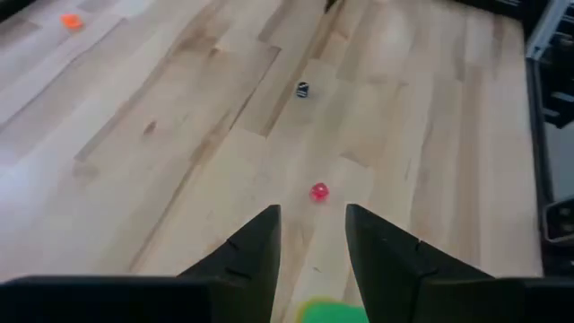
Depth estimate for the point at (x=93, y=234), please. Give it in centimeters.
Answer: Around 26.7 cm
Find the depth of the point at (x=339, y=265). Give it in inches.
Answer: Around 10.8 in
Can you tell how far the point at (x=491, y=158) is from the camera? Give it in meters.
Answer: Around 0.359 m
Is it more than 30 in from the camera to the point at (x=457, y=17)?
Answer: No
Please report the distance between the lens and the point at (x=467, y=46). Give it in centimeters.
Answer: Around 47.1 cm
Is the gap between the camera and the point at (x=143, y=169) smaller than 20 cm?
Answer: No
